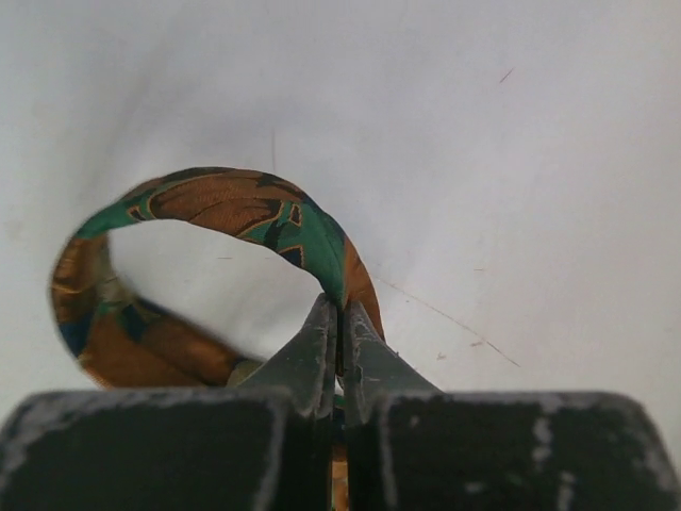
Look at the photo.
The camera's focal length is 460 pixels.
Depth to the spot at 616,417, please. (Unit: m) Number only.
0.033
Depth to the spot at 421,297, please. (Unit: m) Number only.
0.218
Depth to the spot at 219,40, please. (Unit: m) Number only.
0.183
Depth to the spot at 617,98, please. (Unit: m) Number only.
0.221
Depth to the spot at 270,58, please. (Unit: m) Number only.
0.188
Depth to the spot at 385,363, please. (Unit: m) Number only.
0.091
